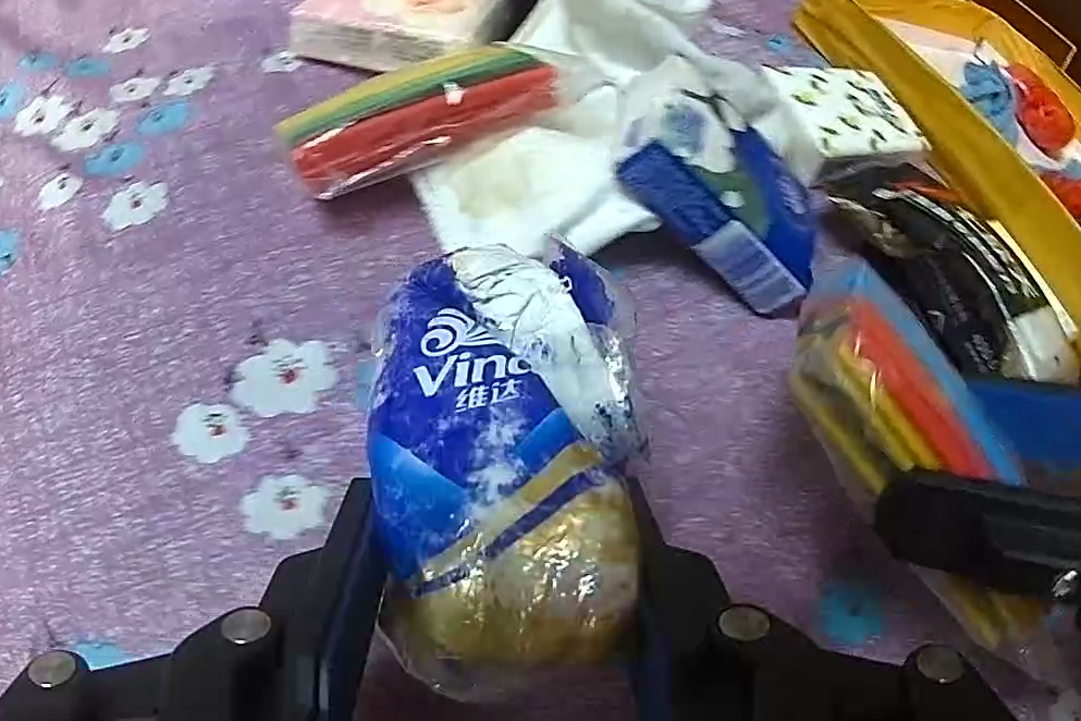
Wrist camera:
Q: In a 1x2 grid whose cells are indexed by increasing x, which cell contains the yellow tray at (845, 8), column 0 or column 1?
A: Column 1.
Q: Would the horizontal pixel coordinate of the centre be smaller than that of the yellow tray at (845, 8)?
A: Yes.
